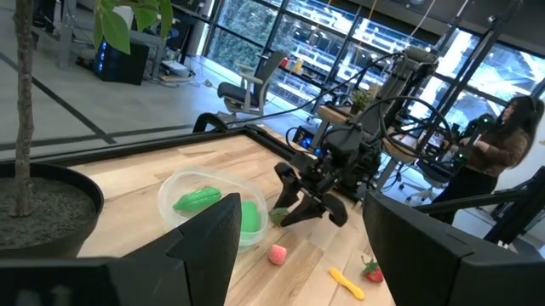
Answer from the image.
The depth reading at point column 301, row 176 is 56 centimetres.
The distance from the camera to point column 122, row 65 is 329 centimetres.
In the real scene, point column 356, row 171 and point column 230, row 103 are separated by 256 centimetres, point to point.
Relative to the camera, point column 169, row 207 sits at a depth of 41 centimetres.
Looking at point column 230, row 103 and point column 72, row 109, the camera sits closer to point column 72, row 109.
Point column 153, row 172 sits 52 centimetres from the camera.
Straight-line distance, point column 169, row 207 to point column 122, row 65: 354 centimetres.
